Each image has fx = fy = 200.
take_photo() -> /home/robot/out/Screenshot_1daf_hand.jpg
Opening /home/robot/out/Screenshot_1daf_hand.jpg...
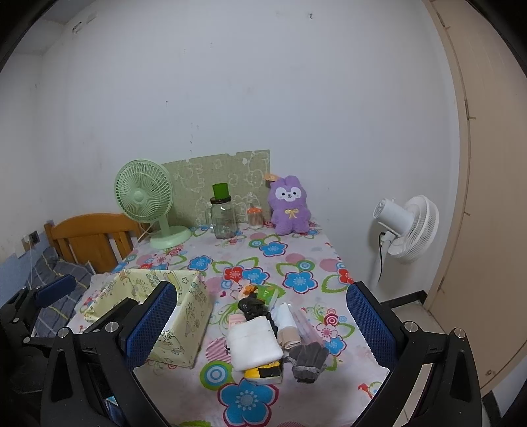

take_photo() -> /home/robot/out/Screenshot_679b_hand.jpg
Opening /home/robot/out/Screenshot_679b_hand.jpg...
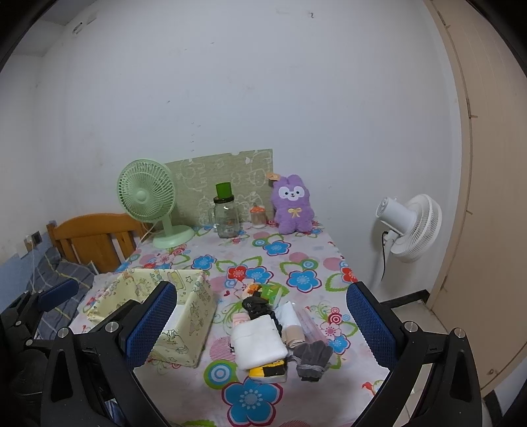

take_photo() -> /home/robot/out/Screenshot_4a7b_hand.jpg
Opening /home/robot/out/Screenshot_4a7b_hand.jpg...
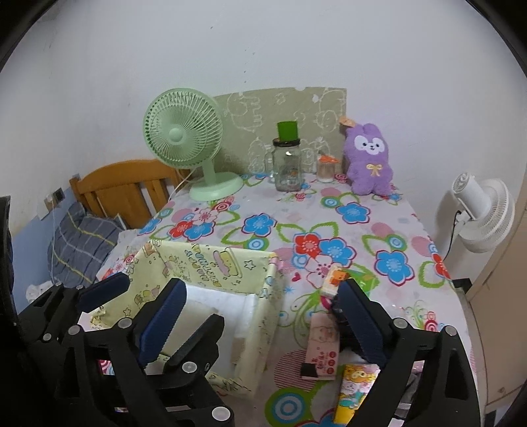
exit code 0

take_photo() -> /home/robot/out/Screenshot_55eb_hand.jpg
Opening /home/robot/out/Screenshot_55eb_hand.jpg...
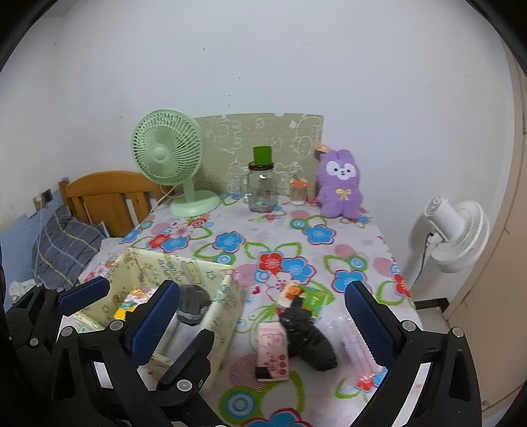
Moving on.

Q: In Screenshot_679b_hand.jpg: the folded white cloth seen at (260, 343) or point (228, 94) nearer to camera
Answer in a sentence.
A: Of the folded white cloth seen at (260, 343) and point (228, 94), nearest the camera position is the folded white cloth seen at (260, 343).
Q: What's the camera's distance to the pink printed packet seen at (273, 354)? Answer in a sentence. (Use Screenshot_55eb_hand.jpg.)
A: In camera coordinates, the pink printed packet seen at (273, 354) has a depth of 232 millimeters.
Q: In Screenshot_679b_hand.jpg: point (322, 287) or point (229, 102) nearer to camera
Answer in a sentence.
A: Measured from the camera, the closer of point (322, 287) and point (229, 102) is point (322, 287).
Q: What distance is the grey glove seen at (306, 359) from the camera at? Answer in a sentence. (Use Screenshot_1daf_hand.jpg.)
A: The distance between the lens and the grey glove seen at (306, 359) is 230 millimeters.
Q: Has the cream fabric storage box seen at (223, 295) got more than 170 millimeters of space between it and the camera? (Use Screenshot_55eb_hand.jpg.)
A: yes
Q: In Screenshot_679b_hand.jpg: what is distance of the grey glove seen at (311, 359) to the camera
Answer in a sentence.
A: Along the camera's viewing axis, the grey glove seen at (311, 359) is 228 millimeters out.
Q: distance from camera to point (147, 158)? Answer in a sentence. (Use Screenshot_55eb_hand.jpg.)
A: From the lens, point (147, 158) is about 459 millimeters away.
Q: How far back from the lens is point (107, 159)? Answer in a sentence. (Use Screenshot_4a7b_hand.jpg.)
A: The z-distance from the camera to point (107, 159) is 756 millimeters.
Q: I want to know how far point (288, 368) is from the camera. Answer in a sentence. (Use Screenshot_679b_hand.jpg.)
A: The image puts point (288, 368) at a depth of 251 millimeters.
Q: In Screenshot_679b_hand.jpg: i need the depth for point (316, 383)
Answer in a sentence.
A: The distance between the camera and point (316, 383) comes out to 218 millimeters.
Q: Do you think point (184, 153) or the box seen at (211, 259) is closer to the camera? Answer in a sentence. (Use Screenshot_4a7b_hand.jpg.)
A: Checking point (184, 153) against the box seen at (211, 259), the one with less depth is the box seen at (211, 259).
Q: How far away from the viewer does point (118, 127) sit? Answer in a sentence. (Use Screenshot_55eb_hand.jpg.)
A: The camera is separated from point (118, 127) by 642 millimeters.
